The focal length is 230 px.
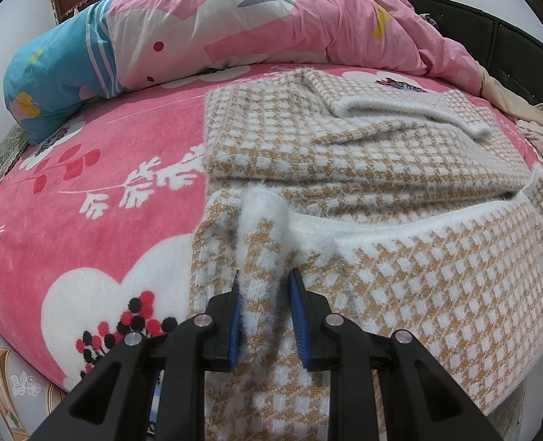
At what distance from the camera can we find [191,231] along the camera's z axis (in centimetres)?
15.0

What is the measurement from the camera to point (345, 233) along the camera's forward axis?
0.113 meters

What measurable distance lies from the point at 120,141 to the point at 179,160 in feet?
0.434

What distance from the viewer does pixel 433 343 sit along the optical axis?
0.075 meters

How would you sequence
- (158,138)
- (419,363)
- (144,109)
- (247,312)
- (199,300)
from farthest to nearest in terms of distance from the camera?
1. (144,109)
2. (158,138)
3. (199,300)
4. (247,312)
5. (419,363)

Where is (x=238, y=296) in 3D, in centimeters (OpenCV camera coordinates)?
(-1.4, 3.1, 9.0)

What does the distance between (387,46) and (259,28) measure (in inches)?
11.23

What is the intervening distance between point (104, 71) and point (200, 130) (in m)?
0.355

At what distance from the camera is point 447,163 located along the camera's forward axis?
0.133 metres

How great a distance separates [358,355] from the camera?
56 mm

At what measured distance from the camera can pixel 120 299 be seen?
0.120 meters

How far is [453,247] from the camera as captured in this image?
9.8 cm

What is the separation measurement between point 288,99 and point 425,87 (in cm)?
40.9

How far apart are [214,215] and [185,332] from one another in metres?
0.076

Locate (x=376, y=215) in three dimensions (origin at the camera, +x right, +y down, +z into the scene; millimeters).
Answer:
(72, -4, 145)

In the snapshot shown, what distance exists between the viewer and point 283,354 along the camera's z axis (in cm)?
9.7

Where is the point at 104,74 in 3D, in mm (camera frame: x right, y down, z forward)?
(-352, -315, 314)

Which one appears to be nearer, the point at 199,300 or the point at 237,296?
the point at 237,296

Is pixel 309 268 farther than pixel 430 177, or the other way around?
pixel 430 177

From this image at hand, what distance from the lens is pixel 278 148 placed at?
14.6 centimetres

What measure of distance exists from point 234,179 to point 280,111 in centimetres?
7.7

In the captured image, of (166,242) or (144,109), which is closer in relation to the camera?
(166,242)

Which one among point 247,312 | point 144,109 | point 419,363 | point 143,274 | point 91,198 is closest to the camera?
point 419,363
